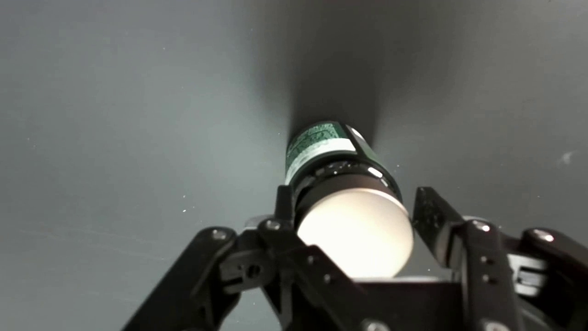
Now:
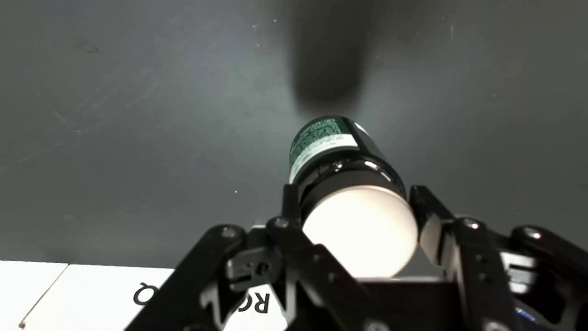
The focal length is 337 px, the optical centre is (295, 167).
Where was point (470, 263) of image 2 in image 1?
on the gripper
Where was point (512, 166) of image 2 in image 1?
out of view
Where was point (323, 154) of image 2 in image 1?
moved
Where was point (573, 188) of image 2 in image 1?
out of view
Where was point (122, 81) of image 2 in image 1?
out of view
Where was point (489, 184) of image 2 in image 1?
out of view
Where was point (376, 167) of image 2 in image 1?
moved
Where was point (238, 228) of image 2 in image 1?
on the gripper
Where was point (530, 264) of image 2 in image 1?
on the gripper
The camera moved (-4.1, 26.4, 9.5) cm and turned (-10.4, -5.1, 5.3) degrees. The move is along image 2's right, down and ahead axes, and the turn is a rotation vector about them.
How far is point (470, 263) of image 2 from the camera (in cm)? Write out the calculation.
Same point in image 1: it moves with the camera, so can't triangulate
Depth ≈ 9.4 cm
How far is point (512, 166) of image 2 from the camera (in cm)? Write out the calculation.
Same point in image 1: out of view, so can't triangulate
Depth ≈ 34.7 cm
